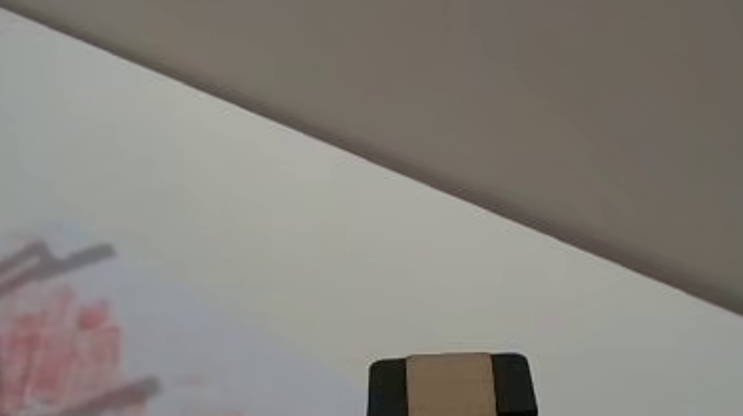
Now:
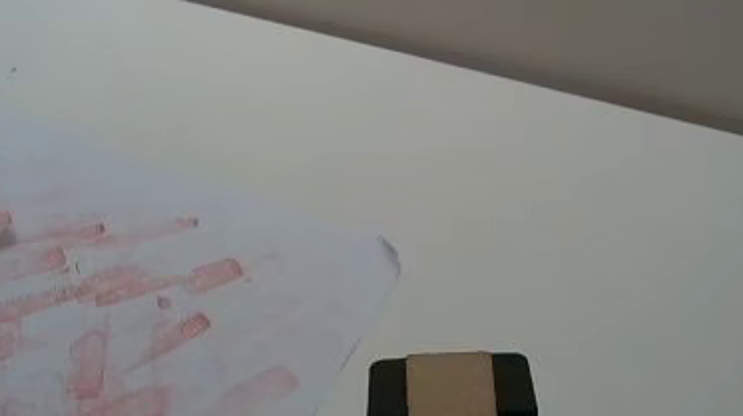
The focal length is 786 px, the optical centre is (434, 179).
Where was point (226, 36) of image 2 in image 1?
[378, 219]
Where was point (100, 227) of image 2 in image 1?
out of view
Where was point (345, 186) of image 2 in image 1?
hidden
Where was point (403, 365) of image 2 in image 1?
on the gripper
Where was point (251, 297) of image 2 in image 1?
out of view
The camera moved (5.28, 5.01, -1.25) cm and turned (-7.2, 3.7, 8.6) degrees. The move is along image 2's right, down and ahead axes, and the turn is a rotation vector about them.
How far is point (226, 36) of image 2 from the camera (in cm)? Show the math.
In image 1: (378, 219)
Lens distortion: small
Without the rotation = (378, 219) rotated by (7.2, -3.7, -8.6) degrees = (326, 132)
Parallax in x = 326 - 226 = 100 px
Pixels from centre = 326 - 434 = -108 px
Depth = (focal length · move right - pixels from centre · move ahead) / parallax = (786 · 5.28 - (-108) · (-1.25)) / 100 = (4150.08 - 135) / 100 = 4015.08 / 100 = 40.2 cm
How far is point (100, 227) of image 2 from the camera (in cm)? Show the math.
In image 1: out of view, so can't triangulate
Depth by eye ≈ 31.8 cm
